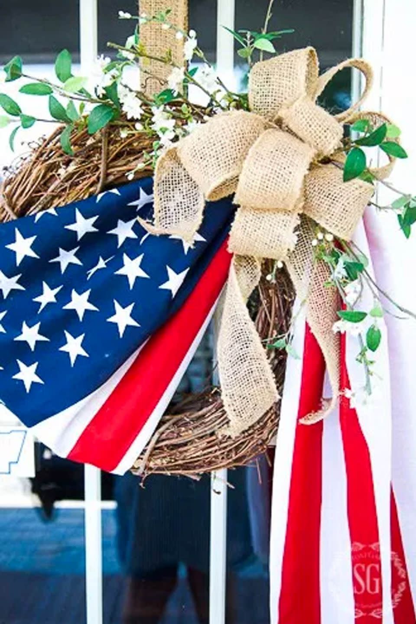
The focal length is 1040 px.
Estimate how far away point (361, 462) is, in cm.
121.8
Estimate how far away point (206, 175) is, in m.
1.11
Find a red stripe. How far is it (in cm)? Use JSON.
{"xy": [150, 375], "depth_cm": 122.4}
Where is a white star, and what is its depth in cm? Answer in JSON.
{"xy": [123, 317], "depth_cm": 119.3}
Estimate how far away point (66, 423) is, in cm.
122.9
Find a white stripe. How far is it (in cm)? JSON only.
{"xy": [161, 402], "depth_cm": 122.7}
